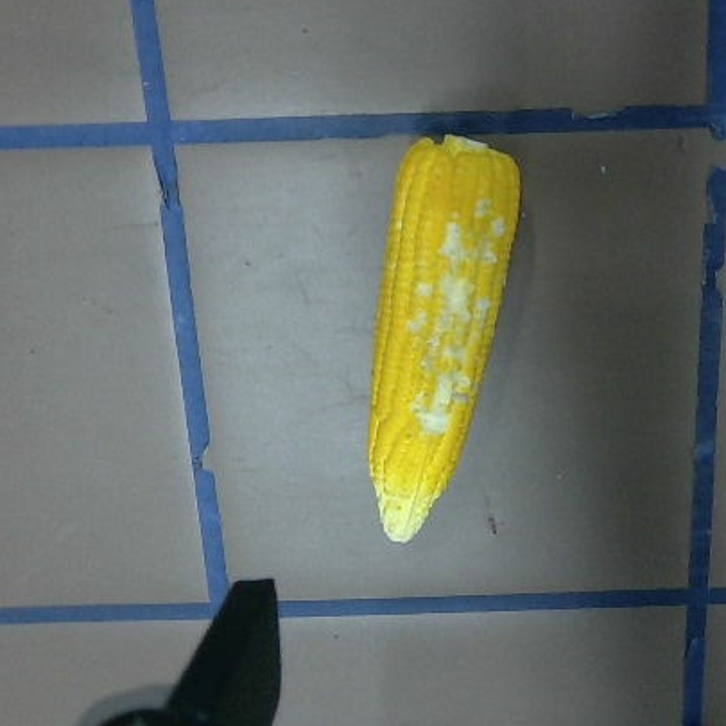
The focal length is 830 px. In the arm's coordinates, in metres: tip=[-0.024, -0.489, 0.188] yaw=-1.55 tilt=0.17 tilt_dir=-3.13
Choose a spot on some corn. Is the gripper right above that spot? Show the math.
Corn: at (458, 187)
Where the gripper would land: (492, 327)
Error right in the image ≈ -0.013 m
Error up in the image ≈ 0.056 m
Image right, in the arm's axes = (cos(yaw), sin(yaw)) = (cos(-1.55), sin(-1.55)) = (0.021, -1.000)
Image up, in the arm's axes = (-sin(yaw), cos(yaw)) = (1.000, 0.021)
Move = error right × image right + error up × image up = -0.013 × (0.021, -1.000) + 0.056 × (1.000, 0.021) = (0.056, 0.014) m
Goal = tip + move = (-0.024, -0.489) + (0.056, 0.014) = (0.032, -0.475) m
Length of the move = √(0.056² + 0.014²) = 0.058 m
Lined up (within 0.02 m)? 0.058 ≥ 0.02, so no
